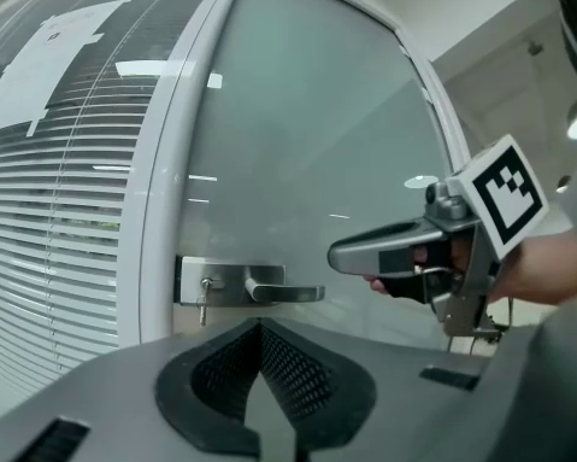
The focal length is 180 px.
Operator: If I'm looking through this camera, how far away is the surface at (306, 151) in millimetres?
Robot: Roughly 348mm.
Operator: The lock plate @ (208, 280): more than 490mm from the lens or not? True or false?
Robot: false
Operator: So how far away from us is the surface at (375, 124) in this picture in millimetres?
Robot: 443mm.
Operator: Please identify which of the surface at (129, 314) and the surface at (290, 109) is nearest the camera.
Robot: That would be the surface at (129, 314).
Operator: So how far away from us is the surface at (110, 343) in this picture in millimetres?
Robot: It's 161mm away.
